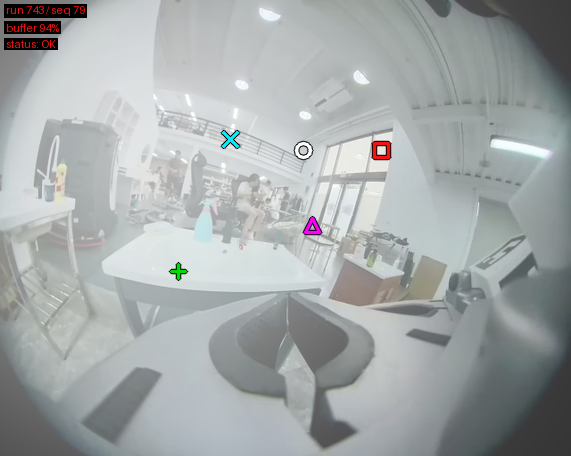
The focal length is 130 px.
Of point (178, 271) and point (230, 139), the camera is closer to point (178, 271).
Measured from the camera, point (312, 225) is 5.91 m away.
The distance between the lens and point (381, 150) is 3.63 m.
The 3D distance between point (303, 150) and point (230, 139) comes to 3.61 m.
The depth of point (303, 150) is 6.37 m.
